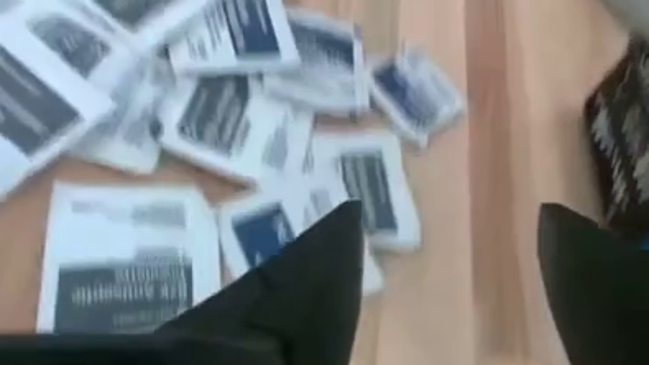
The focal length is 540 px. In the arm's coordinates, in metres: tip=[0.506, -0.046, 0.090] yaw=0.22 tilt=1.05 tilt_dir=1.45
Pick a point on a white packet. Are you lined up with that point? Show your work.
White packet: pixel (132, 262)
Where the gripper would land if lowered straight down: (285, 327)
Offset right in the picture ≈ -0.052 m
Offset up in the picture ≈ 0.013 m
Picture right, in the arm's axes = (cos(yaw), sin(yaw)) = (cos(0.22), sin(0.22)) = (0.976, 0.218)
Picture up, in the arm's axes = (-sin(yaw), cos(yaw)) = (-0.218, 0.976)
Move = offset right × picture right + offset up × picture up = -0.052 × (0.976, 0.218) + 0.013 × (-0.218, 0.976) = (-0.054, 0.001) m
New position = tip + move = (0.506, -0.046) + (-0.054, 0.001) = (0.452, -0.045) m
Length of the move = √((-0.054)² + 0.001²) = 0.054 m
Lined up (within 0.02 m)? 0.054 ≥ 0.02, so no
